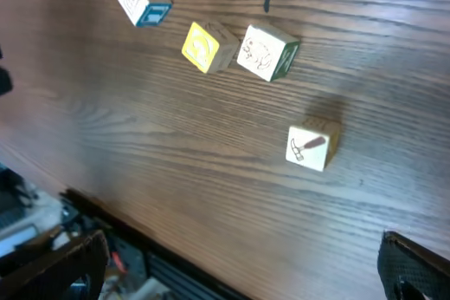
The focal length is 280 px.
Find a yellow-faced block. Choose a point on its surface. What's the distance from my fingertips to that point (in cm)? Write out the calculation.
Where the fingertips would meet: at (240, 246), depth ≈ 9.5 cm
Yellow-faced block: at (210, 47), depth ≈ 21.8 cm
Forward = object depth - fingertip depth = 21.8 - 9.5 = 12.3 cm
Right of the fingertips ≈ -2.4 cm
Down from the fingertips ≈ -10.9 cm
Total distance = √(forward² + right² + down²) = √(12.3² + (-2.4)² + (-10.9)²) = 16.6 cm
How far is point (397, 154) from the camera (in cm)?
20.1
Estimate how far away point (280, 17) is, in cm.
21.1
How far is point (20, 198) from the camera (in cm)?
222.2
